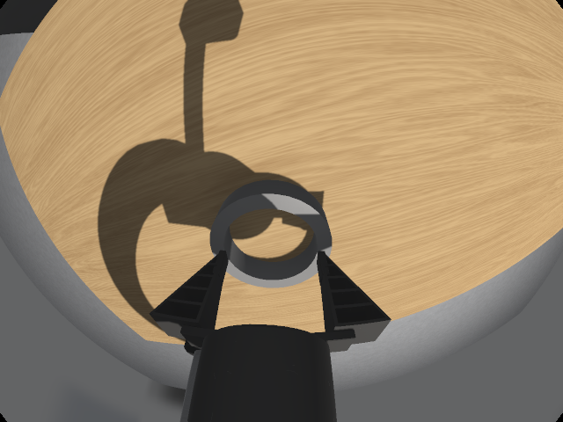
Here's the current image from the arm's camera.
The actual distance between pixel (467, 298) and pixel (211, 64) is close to 2456 millimeters.
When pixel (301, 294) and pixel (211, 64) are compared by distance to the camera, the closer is pixel (211, 64).
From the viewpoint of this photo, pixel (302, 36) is 109 millimeters away.
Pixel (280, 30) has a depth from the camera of 107 millimeters.
